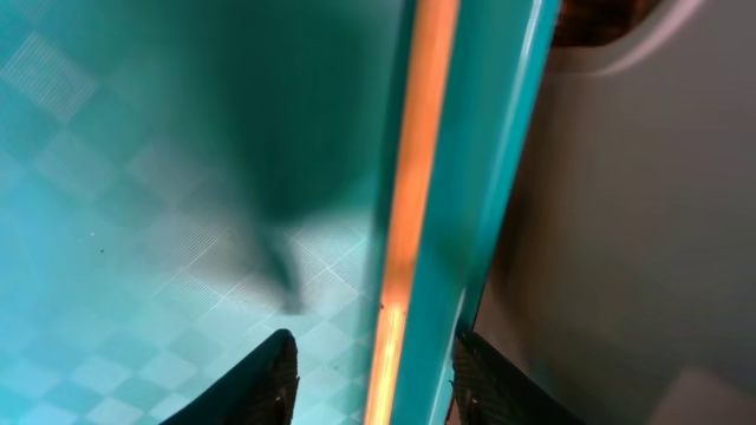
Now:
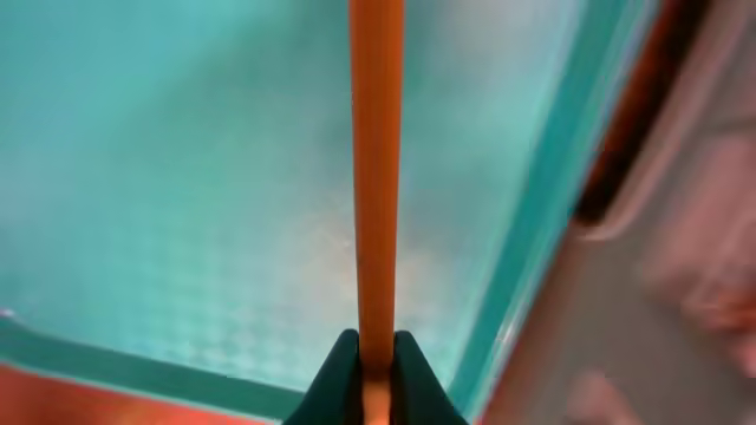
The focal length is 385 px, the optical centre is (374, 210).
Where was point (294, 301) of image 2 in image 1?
[63, 329]
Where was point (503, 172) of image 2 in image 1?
out of view
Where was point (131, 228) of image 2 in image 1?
out of view
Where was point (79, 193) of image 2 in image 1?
out of view
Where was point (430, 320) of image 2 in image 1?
[327, 309]
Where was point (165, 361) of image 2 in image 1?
out of view
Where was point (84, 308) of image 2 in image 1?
out of view
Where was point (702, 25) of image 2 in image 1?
out of view
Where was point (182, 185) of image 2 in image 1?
out of view
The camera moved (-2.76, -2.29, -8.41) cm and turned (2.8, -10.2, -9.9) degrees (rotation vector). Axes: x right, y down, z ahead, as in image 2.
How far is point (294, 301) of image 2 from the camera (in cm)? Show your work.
Same point in image 1: (63, 329)
Lens distortion: small
Without the rotation = (63, 329) rotated by (-2.8, 10.2, 9.9) degrees = (145, 290)
Shift in x = 145 - 294 = -149 px
Pixels from centre = 145 - 374 = -229 px
Depth = (focal length * move right - pixels from centre * move ahead) / shift = (385 * (-2.76) - (-229) * (-8.41)) / (-149) = (-1062.6 - 1925.89) / (-149) = -2988.49 / (-149) = 20.1 cm
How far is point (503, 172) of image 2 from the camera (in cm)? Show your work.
Same point in image 1: out of view, so can't triangulate
Estimated depth: about 15.9 cm
